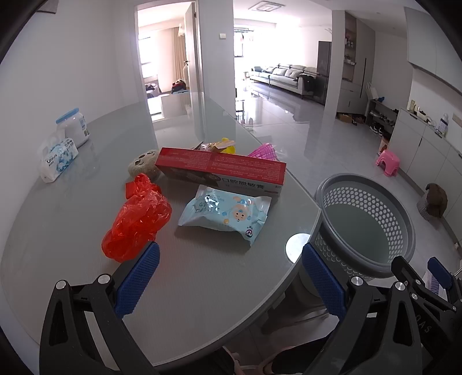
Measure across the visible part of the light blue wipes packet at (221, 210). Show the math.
Physical size ≈ 10.5 cm
Endpoints: (189, 201), (264, 222)
Size in the image = √((264 − 189)² + (222 − 201)²) = 78 px
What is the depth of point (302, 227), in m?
0.236
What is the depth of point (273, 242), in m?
0.221
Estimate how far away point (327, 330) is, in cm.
60.2
